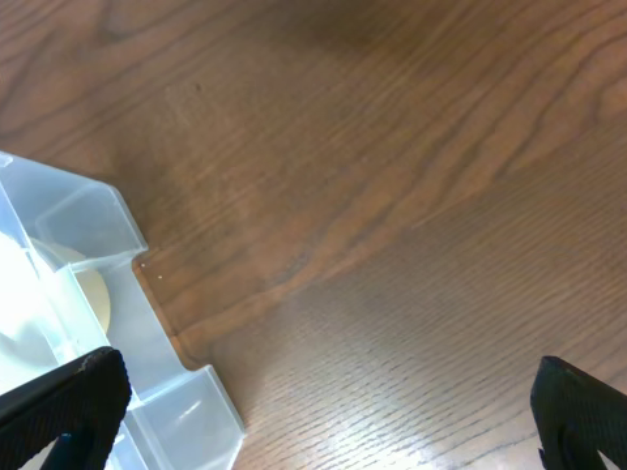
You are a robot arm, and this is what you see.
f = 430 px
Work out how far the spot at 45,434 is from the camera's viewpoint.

7.2 centimeters.

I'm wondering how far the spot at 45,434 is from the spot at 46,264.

17.4 centimeters.

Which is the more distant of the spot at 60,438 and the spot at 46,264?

The spot at 46,264.

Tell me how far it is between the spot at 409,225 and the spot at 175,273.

18.4 centimeters.

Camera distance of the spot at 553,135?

28.2 centimeters.

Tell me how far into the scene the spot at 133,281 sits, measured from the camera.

34.2 centimeters.

